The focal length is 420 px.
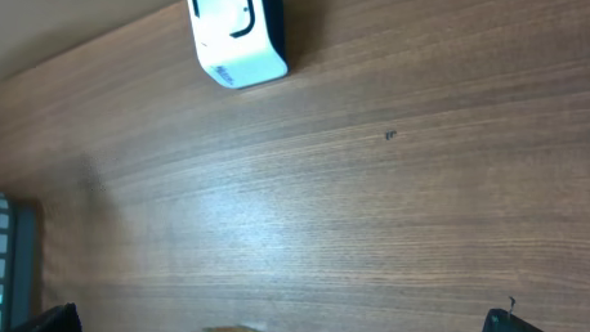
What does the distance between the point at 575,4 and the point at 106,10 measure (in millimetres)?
571

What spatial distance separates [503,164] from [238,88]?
0.950 ft

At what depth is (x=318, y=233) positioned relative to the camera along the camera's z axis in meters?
0.41

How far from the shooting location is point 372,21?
42.7 cm

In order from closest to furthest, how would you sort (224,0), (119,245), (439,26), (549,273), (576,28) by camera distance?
(549,273) < (576,28) < (439,26) < (224,0) < (119,245)

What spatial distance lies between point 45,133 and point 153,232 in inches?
12.54

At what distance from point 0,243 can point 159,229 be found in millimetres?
269

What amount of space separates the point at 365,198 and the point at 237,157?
159mm

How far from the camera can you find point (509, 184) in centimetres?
33.9

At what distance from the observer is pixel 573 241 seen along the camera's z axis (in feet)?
1.02

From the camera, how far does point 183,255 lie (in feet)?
1.59

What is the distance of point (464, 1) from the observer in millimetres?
386

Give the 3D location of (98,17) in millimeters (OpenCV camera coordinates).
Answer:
(-293, -222, 614)

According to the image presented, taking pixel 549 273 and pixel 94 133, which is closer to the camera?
pixel 549 273

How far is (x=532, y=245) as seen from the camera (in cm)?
32.3

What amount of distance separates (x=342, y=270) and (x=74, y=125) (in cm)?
49.0

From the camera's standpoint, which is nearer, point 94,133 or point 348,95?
point 348,95

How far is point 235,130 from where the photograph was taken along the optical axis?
484 mm

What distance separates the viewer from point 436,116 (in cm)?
37.8

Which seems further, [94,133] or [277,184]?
[94,133]

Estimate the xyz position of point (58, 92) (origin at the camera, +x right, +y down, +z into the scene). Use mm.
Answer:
(-394, -123, 681)

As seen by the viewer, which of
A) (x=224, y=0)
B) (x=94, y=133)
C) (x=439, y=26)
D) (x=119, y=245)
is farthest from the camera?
(x=94, y=133)

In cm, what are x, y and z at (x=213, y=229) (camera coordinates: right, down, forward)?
(-9.3, 7.3, 47.1)
